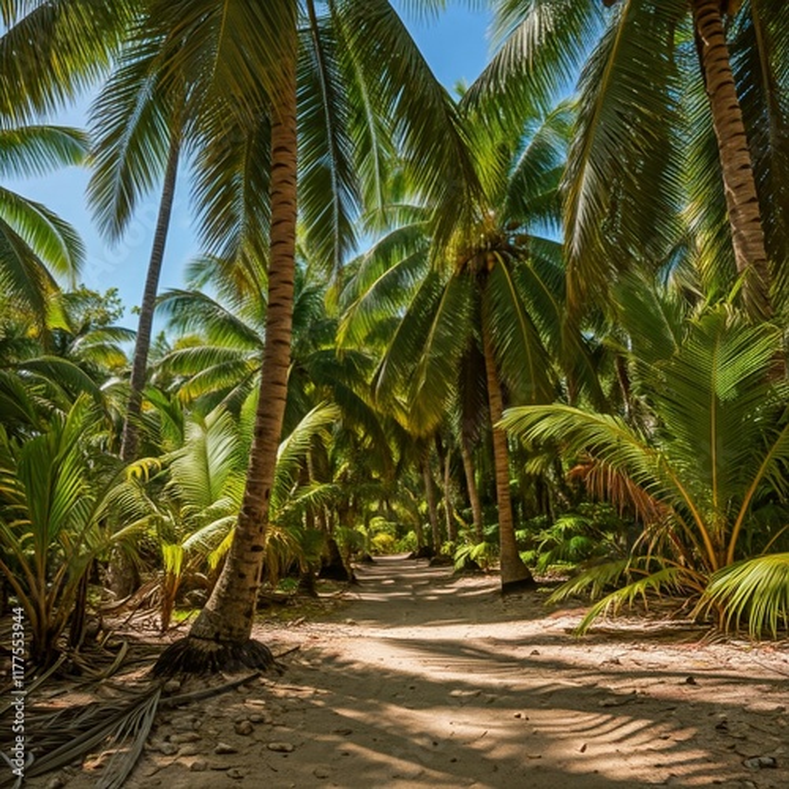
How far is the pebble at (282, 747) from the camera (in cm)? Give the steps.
Edge pixels: (267, 746), (294, 749)
Physical size ~ 15.0 cm
Apparent size = sqrt((294 - 267)**2 + (749 - 746)**2) = 27 px
Focal length ~ 570 px
Depth = focal length * physical size / apparent size = 570 * 15.0 / 27 = 316.7 cm
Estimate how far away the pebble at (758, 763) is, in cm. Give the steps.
Edge pixels: (743, 763), (777, 761)
Physical size ~ 15.2 cm
Apparent size = sqrt((777 - 743)**2 + (763 - 761)**2) = 34 px
Depth = focal length * physical size / apparent size = 570 * 15.2 / 34 = 254.8 cm
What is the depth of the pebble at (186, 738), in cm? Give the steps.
Edge pixels: (171, 739), (200, 736)
Physical size ~ 16.9 cm
Apparent size = sqrt((200 - 171)**2 + (739 - 736)**2) = 29 px
Depth = focal length * physical size / apparent size = 570 * 16.9 / 29 = 332.2 cm
